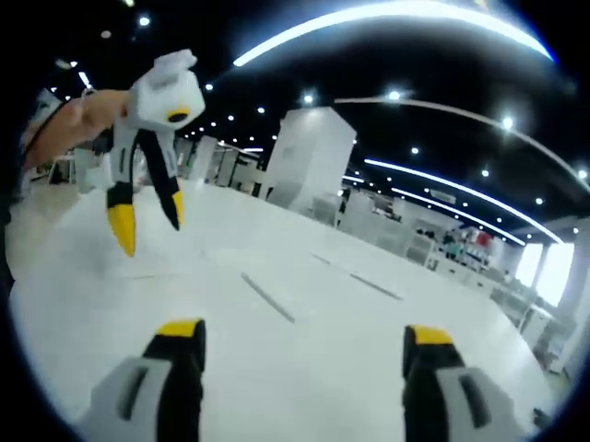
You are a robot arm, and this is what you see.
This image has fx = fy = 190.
The distance from point (459, 213) to the thin strip located at (268, 296) is 6.46 m.
The range from the camera to point (336, 138) is 3.11 m.
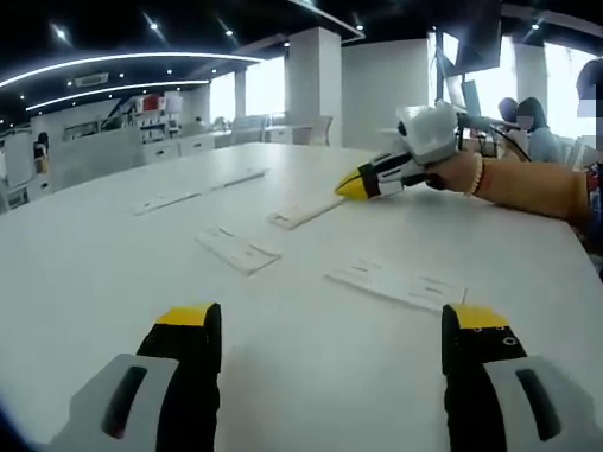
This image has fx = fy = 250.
The distance from point (378, 10) to point (272, 352) is 4.66 m.
The range from the camera to point (366, 411) is 0.10 m.
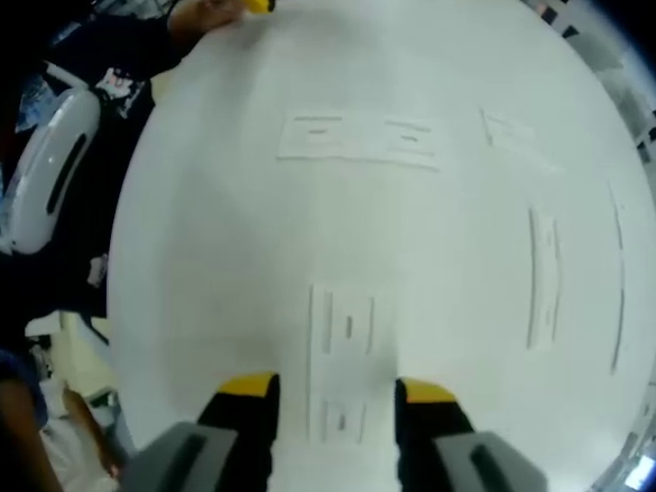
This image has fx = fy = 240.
The distance from the worktop located at (212, 262) to point (307, 219) is 0.06 m.
The range from the camera to the white cover plate located at (345, 365) is 0.11 m.
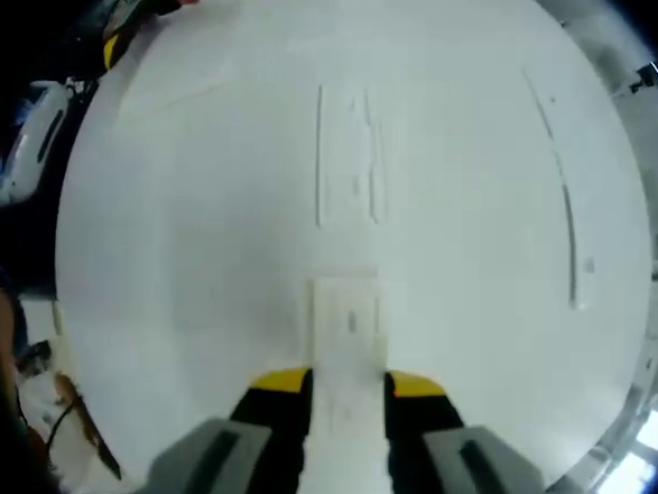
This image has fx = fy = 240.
The distance from the long white socket holder located at (344, 172) to the flat white socket holder cover located at (346, 310) is 0.08 m.
The range from the camera to the long white socket holder located at (344, 172) is 0.13 m.
